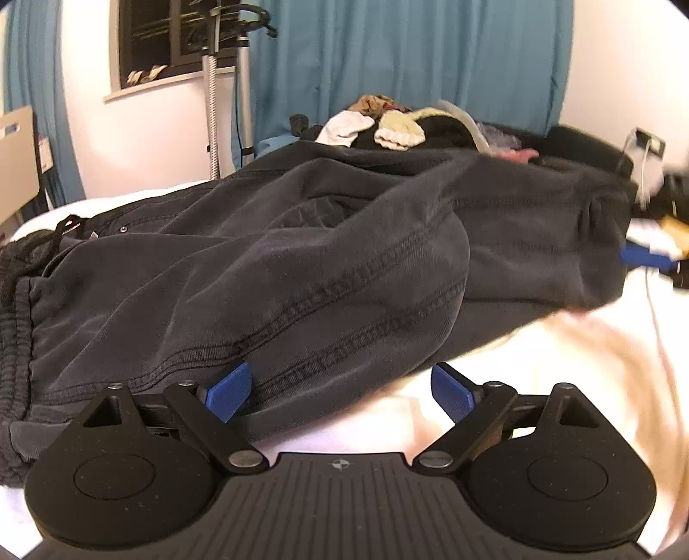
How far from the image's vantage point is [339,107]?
1258 millimetres

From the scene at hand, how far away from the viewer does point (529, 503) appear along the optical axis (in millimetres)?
43

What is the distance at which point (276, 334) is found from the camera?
0.17m

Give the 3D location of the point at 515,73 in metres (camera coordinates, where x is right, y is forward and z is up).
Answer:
(0.883, 1.187, 1.099)

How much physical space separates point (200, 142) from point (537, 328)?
151.2 cm

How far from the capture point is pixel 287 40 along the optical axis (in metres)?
1.02

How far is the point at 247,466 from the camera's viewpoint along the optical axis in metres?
0.06

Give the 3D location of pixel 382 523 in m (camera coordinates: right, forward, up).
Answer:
(0.007, 0.045, -0.041)

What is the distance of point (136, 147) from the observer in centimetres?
122.7

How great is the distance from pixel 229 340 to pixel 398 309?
0.325ft

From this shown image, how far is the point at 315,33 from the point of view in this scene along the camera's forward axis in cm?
103.1

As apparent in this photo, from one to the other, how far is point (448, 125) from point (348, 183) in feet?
2.98

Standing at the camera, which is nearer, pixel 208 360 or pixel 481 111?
pixel 208 360

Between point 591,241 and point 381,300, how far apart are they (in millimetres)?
352

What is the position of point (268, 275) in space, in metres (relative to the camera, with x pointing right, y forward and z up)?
(-0.040, 0.175, 0.007)

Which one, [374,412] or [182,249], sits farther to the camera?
[182,249]

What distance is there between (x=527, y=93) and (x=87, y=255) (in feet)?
6.19

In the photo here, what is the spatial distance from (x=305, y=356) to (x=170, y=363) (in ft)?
0.25

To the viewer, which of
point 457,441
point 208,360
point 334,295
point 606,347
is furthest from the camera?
point 606,347

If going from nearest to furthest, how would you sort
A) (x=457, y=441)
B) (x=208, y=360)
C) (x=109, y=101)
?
1. (x=457, y=441)
2. (x=208, y=360)
3. (x=109, y=101)

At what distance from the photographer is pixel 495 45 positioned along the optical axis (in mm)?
1090

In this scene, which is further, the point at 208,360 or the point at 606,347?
the point at 606,347

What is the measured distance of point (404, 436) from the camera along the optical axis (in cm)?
18.2
